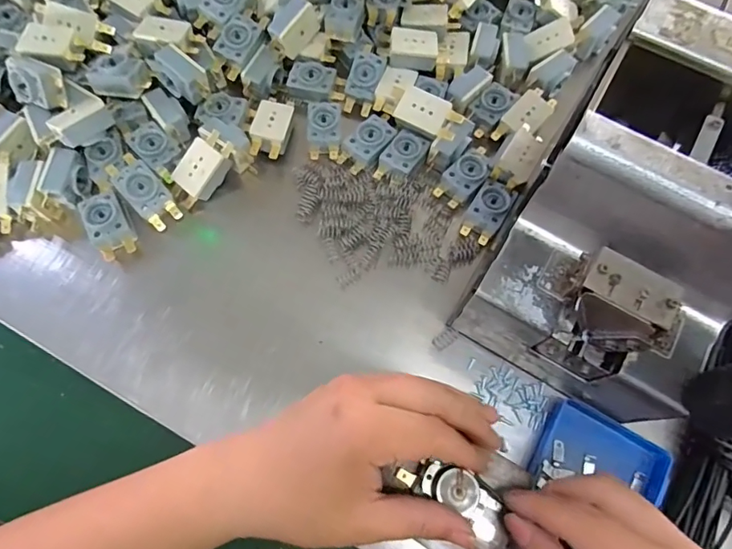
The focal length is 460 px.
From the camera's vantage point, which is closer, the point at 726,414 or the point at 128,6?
the point at 726,414

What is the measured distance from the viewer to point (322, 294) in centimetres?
33.0

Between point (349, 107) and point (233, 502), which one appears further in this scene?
point (349, 107)

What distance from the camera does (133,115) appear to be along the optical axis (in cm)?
36.6

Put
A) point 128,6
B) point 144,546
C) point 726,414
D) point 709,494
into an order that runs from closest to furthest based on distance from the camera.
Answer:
point 726,414, point 144,546, point 709,494, point 128,6

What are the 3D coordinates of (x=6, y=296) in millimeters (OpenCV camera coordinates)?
(-254, 16, 328)

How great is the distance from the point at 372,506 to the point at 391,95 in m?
0.291

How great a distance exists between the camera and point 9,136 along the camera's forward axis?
349 mm

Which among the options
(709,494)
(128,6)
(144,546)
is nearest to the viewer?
(144,546)

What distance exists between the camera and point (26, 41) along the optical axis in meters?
0.351

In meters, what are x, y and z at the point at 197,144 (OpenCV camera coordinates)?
(-0.122, -0.095, 0.338)

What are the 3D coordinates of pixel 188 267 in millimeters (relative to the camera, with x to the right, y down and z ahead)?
(-128, -5, 335)

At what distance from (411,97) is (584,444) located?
0.269m

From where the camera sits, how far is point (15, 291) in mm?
329

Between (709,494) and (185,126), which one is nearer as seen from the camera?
(709,494)

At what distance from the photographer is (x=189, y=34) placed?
370mm

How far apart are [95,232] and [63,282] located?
0.147ft

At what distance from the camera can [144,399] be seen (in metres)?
0.308

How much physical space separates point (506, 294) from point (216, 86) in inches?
11.72

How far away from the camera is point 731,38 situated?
9.06 inches

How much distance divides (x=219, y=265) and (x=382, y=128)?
0.162 meters

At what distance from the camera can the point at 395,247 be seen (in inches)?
13.41

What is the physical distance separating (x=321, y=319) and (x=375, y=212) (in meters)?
0.090
